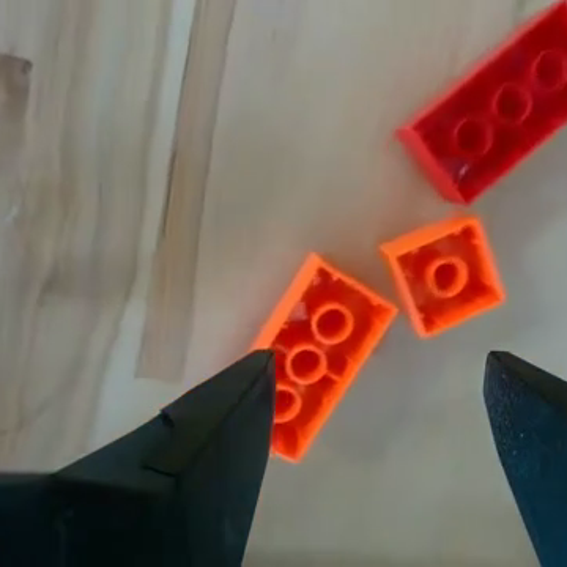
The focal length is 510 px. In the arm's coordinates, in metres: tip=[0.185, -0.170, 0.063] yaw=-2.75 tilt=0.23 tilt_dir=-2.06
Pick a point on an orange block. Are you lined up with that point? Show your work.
Orange block: at (326, 325)
Where the gripper would land: (340, 308)
Gap right in the picture ≈ -0.005 m
Gap up in the picture ≈ -0.006 m
Picture right, in the arm's axes = (cos(yaw), sin(yaw)) = (cos(-2.75), sin(-2.75)) = (-0.924, -0.382)
Picture up, in the arm's axes = (-sin(yaw), cos(yaw)) = (0.382, -0.924)
Move = gap right · picture right + gap up · picture up = -0.005 · (-0.924, -0.382) + (-0.006) · (0.382, -0.924) = (0.002, 0.007) m
Target = tip + move = (0.185, -0.170) + (0.002, 0.007) = (0.187, -0.163) m
Distance to move = √(0.002² + 0.007²) = 0.007 m
Lined up (within 0.02 m)? 0.007 < 0.02, so yes
